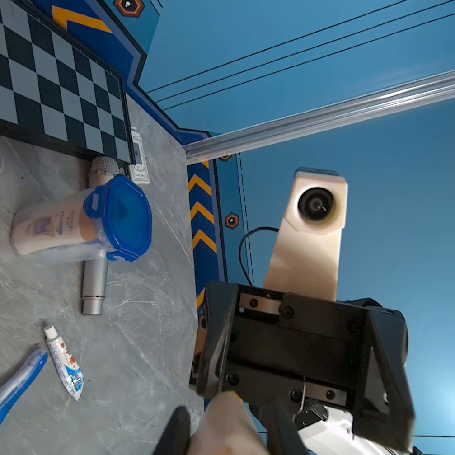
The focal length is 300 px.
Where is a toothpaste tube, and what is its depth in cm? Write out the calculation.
Position in the image: (66, 365)
Opposite edges: (51, 325), (79, 396)
Size in the image = sqrt((79 - 51)^2 + (396 - 325)^2) = 76 px
True size ≈ 10.3 cm
Depth = focal length * true size / size in the image = 300 * 10.3 / 76 = 40.7 cm
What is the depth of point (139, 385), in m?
0.550
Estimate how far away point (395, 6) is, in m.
0.537
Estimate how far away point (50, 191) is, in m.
0.421
